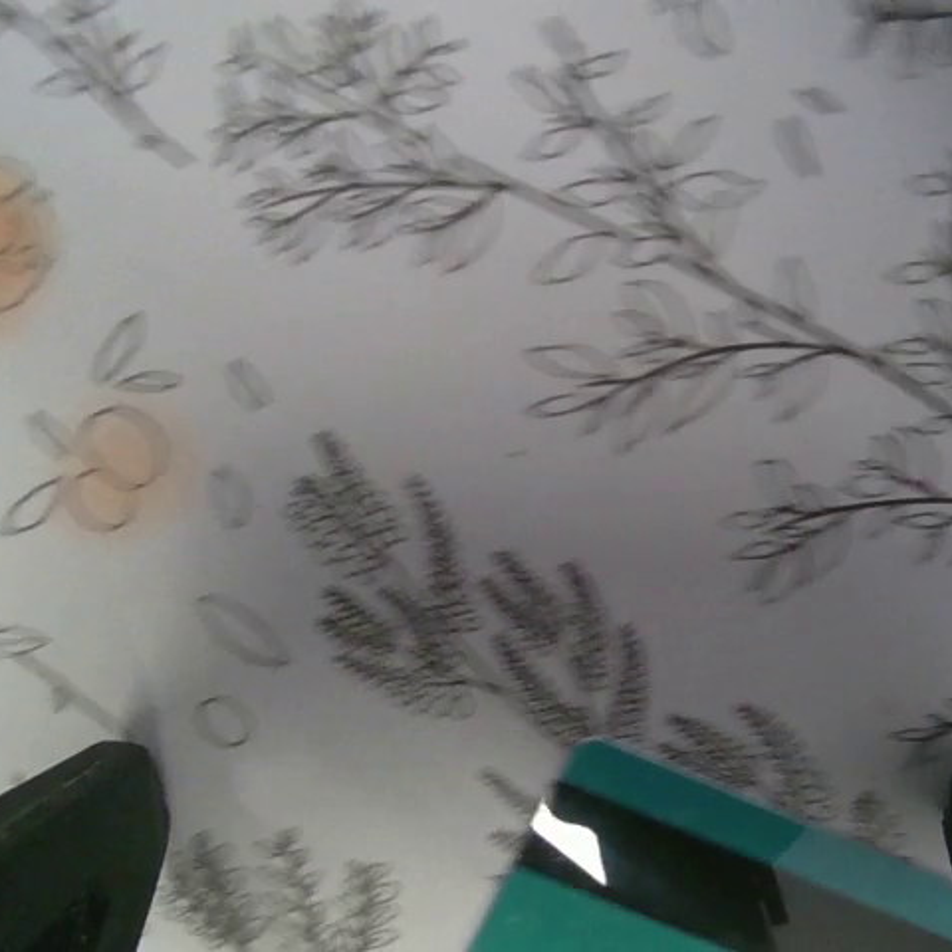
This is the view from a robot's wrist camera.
Question: wrist view, how much up or down to line the jaws with the teal credit card at [693, 883] (meters)?
Answer: down by 0.013m

Question: Is the teal credit card at [693, 883] leftwards compared to the claw?
A. Yes
B. No
Answer: B

